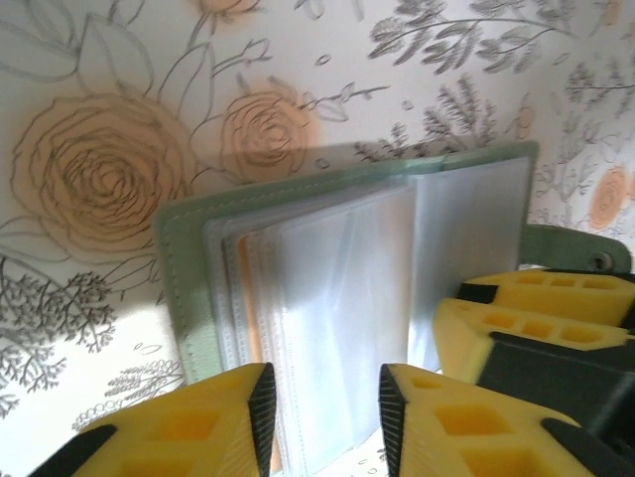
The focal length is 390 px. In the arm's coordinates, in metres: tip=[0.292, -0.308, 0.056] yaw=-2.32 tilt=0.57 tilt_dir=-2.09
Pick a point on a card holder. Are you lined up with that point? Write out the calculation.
Card holder: pixel (187, 298)
Going straight down, the gripper lands at: (271, 321)
Offset right in the picture ≈ -0.023 m
Offset up in the picture ≈ 0.011 m
Picture right, in the arm's axes = (cos(yaw), sin(yaw)) = (cos(-2.32), sin(-2.32)) = (-0.681, -0.732)
Picture up, in the arm's axes = (-sin(yaw), cos(yaw)) = (0.732, -0.681)
Move = offset right × picture right + offset up × picture up = -0.023 × (-0.681, -0.732) + 0.011 × (0.732, -0.681) = (0.024, 0.009) m
Goal = tip + move = (0.292, -0.308) + (0.024, 0.009) = (0.316, -0.299) m
Distance to move = √(0.024² + 0.009²) = 0.026 m
Lined up (within 0.02 m)? 0.026 ≥ 0.02, so no
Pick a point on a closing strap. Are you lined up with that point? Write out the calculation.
Closing strap: pixel (580, 253)
Going straight down, the gripper lands at: (271, 321)
Offset right in the picture ≈ 0.140 m
Offset up in the picture ≈ -0.001 m
Picture right, in the arm's axes = (cos(yaw), sin(yaw)) = (cos(-2.32), sin(-2.32)) = (-0.681, -0.732)
Picture up, in the arm's axes = (-sin(yaw), cos(yaw)) = (0.732, -0.681)
Move = offset right × picture right + offset up × picture up = 0.140 × (-0.681, -0.732) + (-0.001) × (0.732, -0.681) = (-0.096, -0.102) m
Goal = tip + move = (0.292, -0.308) + (-0.096, -0.102) = (0.196, -0.410) m
Distance to move = √((-0.096)² + (-0.102)²) = 0.140 m
Lined up (within 0.02 m)? 0.140 ≥ 0.02, so no
